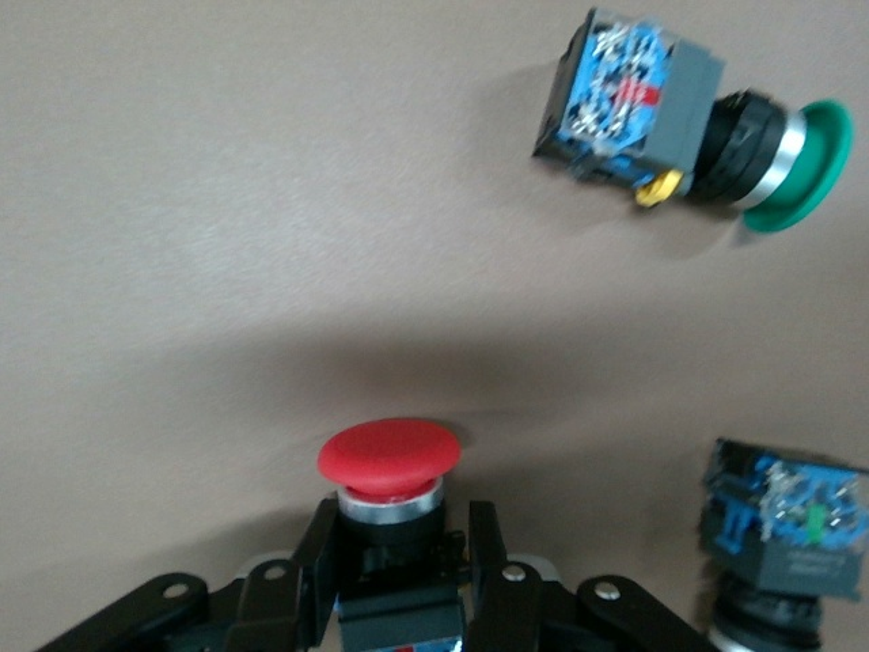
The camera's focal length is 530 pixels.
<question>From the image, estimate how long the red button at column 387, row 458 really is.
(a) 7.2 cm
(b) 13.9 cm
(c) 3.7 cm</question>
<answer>c</answer>
